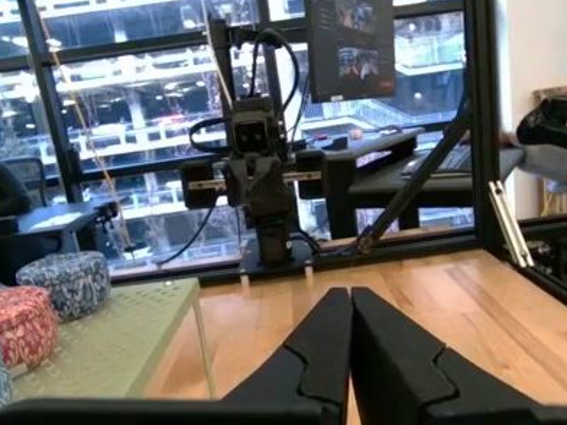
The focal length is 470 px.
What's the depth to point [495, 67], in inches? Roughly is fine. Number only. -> 29
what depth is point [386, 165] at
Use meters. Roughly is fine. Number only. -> 1.36
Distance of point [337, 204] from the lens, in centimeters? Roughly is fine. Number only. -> 118
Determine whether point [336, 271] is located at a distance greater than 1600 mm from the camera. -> nope
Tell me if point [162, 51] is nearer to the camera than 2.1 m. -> nope
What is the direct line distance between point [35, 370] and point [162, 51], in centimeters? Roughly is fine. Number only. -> 351
